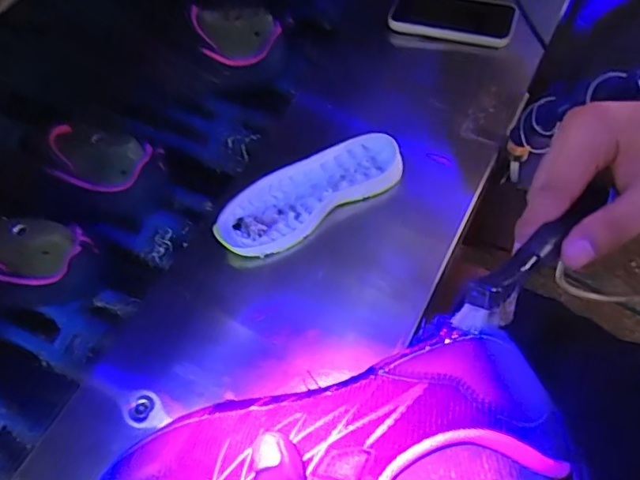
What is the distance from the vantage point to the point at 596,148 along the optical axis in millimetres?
279

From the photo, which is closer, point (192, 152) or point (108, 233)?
point (108, 233)

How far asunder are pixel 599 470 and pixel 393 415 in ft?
0.987

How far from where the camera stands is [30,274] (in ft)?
1.648

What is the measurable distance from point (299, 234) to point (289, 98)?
0.268 meters

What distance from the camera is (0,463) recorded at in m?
0.467

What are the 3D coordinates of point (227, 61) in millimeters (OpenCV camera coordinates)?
(-116, -223, 642)

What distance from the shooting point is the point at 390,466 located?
0.222 metres

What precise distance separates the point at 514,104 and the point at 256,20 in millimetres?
325

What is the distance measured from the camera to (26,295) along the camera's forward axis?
0.554m

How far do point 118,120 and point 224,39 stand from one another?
6.52 inches

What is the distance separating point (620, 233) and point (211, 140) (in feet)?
1.647

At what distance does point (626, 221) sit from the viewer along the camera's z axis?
0.268 m

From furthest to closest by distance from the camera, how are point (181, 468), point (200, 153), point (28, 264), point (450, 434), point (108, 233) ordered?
1. point (200, 153)
2. point (108, 233)
3. point (28, 264)
4. point (181, 468)
5. point (450, 434)

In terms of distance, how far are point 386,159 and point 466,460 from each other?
1.225 ft

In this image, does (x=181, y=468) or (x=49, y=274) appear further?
(x=49, y=274)

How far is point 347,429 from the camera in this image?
0.755ft

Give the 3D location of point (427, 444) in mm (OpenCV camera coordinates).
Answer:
(46, 88, 220)

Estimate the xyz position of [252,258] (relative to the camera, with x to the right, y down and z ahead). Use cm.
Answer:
(-6.7, 1.9, 51.3)

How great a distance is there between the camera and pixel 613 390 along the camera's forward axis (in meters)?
0.457

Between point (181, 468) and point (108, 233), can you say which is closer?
point (181, 468)

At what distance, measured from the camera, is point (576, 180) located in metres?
0.281

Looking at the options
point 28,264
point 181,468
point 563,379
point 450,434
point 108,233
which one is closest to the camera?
point 450,434
